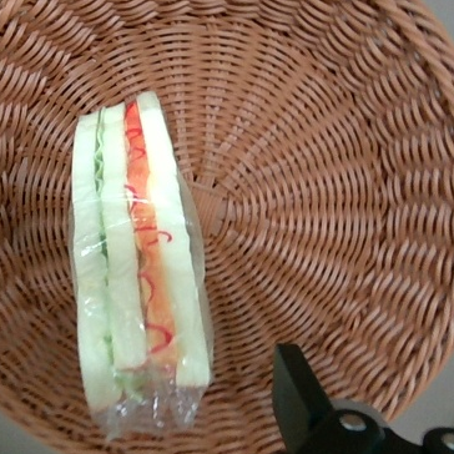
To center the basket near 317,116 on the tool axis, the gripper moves 3.7 in right and 3.1 in up.
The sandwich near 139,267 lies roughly 1.7 in from the fingertips.
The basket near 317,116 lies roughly 6.8 in from the fingertips.
